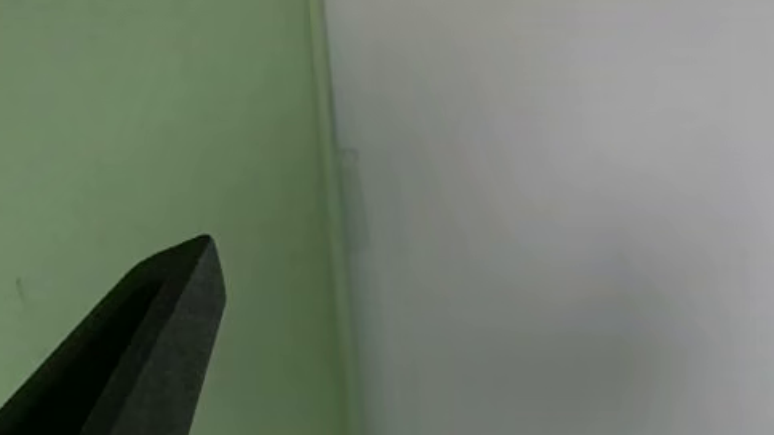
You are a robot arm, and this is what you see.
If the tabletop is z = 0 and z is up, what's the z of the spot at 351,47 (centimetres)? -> 0.0 centimeters
